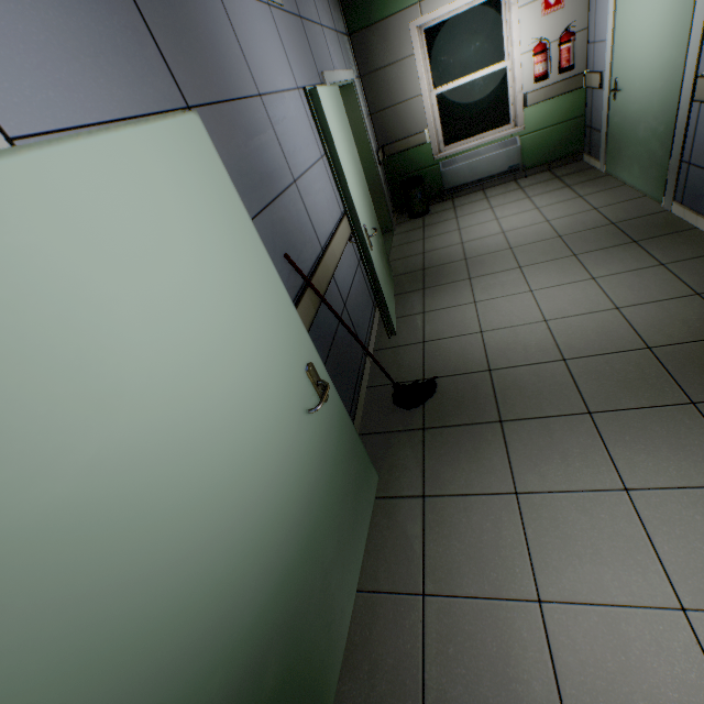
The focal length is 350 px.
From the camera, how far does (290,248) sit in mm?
2107

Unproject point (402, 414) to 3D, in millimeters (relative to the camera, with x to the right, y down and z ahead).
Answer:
(372, 461, 2613)

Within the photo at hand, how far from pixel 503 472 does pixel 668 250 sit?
2.68 metres

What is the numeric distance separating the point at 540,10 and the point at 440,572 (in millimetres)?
6503

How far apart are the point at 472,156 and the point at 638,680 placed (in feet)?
20.3

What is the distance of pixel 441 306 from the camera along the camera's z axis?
3572mm

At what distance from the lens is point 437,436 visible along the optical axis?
2.36 metres

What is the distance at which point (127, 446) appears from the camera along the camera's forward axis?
2.60 ft

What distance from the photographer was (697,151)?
304 centimetres

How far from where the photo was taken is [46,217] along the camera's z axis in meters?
0.70

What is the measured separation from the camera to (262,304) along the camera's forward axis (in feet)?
4.30

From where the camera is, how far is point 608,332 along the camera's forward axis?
2.56 m

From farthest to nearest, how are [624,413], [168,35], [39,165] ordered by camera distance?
[624,413]
[168,35]
[39,165]

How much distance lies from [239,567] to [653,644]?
5.08 ft

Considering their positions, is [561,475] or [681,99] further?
[681,99]

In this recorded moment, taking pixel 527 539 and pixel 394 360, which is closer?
pixel 527 539

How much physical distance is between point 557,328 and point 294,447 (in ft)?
7.78

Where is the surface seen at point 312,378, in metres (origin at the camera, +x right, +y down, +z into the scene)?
(-0.17, 0.12, 1.56)

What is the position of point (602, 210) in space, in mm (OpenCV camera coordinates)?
(2849, -1609, 4008)

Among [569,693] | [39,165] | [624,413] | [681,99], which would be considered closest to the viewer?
[39,165]

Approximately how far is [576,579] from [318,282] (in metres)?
2.02

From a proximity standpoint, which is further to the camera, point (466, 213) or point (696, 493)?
point (466, 213)

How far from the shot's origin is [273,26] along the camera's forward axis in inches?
95.4
